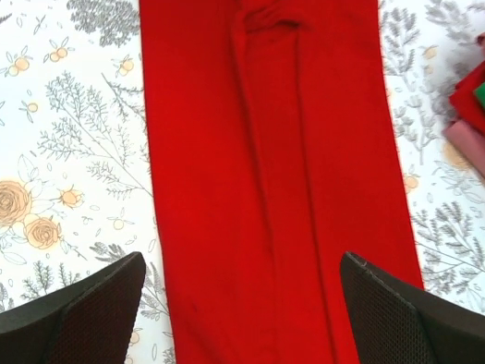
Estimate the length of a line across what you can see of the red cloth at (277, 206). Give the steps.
True span: about 23.3 cm
Endpoints: (158, 222), (402, 190)
Apparent span = sqrt((402 - 158)^2 + (222 - 190)^2) = 246 px
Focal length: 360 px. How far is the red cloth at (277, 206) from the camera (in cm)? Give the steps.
Depth = focal length * true span / apparent span = 360 * 23.3 / 246 = 34.1 cm
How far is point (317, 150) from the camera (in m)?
0.343
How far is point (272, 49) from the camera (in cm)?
34.9
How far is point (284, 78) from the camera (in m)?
0.347
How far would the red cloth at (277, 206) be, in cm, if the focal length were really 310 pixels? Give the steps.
Depth = focal length * true span / apparent span = 310 * 23.3 / 246 = 29.4 cm
